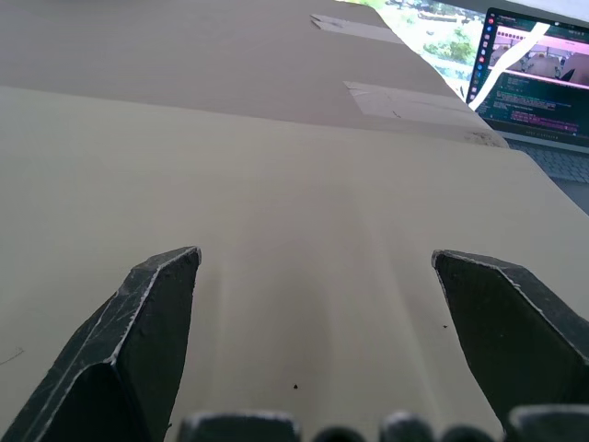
[request] which one closer to camera, the spot at 472,258 or the spot at 461,127? Use a full sentence.
[reply] Of the spot at 472,258 and the spot at 461,127, the lower depth value goes to the spot at 472,258.
[request] How far back from the lens is the spot at 534,30? A rough figure will do. Answer in a sentence.
[reply] The distance between the camera and the spot at 534,30 comes out to 63 cm.
[request] what depth is the spot at 456,110 at
A rough figure will do. Use a full sentence.
[reply] The estimated depth of the spot at 456,110 from the camera is 29 cm.
[request] Is the spot at 289,319 at less than 5.5 cm from the camera? True or false?
[reply] false
[request] Guess how far the spot at 502,385 is from the lens. A rough figure will do. Use a full sentence.
[reply] In camera coordinates, the spot at 502,385 has a depth of 7 cm.
[request] Tell me if the spot at 366,342 is beyond 20 cm from the camera. True or false?
[reply] false
